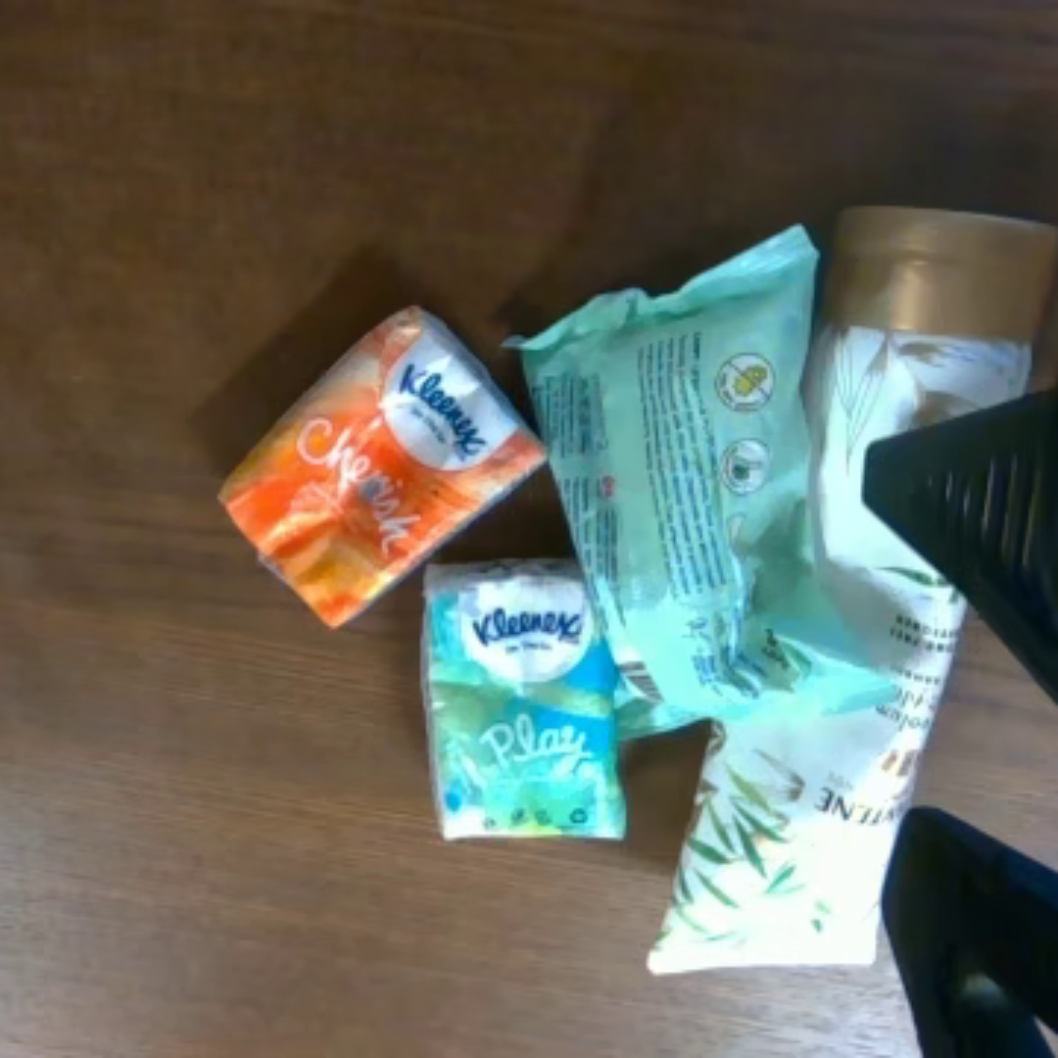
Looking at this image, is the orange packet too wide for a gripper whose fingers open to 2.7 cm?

yes

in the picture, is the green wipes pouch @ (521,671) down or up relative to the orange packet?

down

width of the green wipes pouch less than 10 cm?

yes

